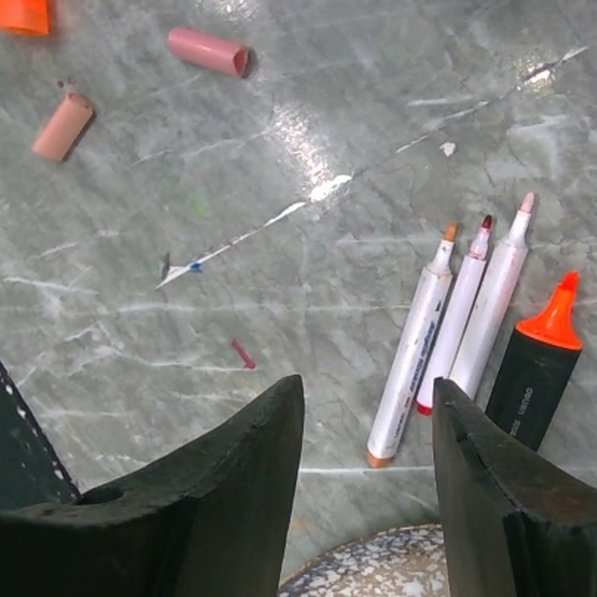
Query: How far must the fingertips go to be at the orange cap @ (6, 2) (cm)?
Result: 23.3cm
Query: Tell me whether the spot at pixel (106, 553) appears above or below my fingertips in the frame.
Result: below
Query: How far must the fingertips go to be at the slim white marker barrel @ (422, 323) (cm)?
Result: 9.3cm
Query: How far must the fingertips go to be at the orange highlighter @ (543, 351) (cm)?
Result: 10.0cm
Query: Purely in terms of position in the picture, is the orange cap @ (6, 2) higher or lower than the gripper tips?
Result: higher
